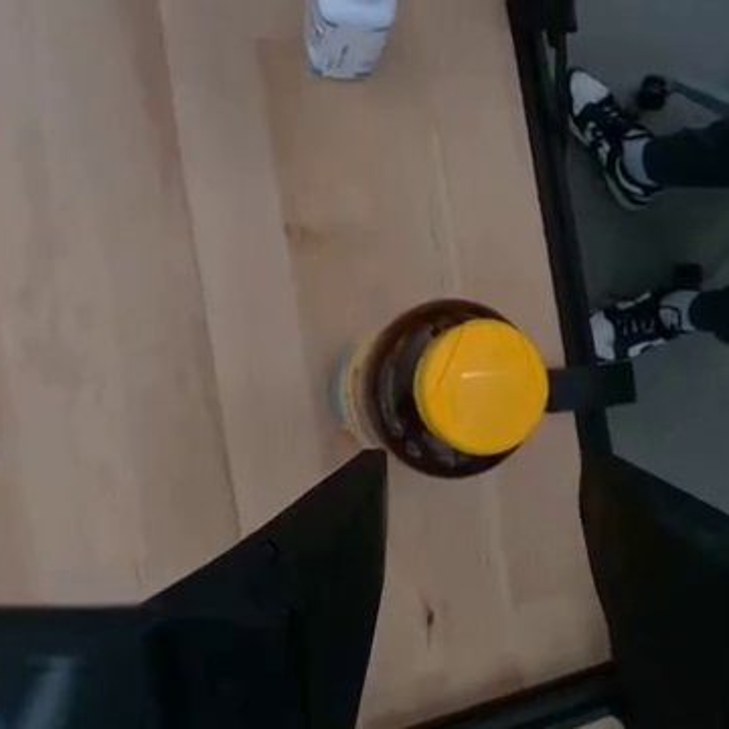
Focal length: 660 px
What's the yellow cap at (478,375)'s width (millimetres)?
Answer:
48 millimetres
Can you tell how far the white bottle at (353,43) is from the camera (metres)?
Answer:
0.322 metres
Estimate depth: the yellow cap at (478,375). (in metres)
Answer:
0.230 metres
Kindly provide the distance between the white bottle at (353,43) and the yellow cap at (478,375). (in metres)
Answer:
0.195 metres
